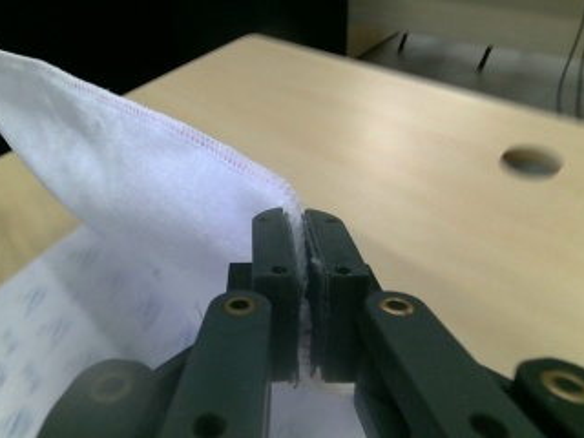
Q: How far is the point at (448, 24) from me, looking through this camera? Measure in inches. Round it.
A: 60 inches
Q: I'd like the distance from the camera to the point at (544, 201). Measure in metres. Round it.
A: 0.36 metres
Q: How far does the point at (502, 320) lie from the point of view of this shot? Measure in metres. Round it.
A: 0.29 metres
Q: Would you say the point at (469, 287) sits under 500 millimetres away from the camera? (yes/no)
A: Yes
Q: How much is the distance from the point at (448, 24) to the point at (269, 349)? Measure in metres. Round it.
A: 1.74 metres
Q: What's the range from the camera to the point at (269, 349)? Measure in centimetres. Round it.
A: 6 centimetres
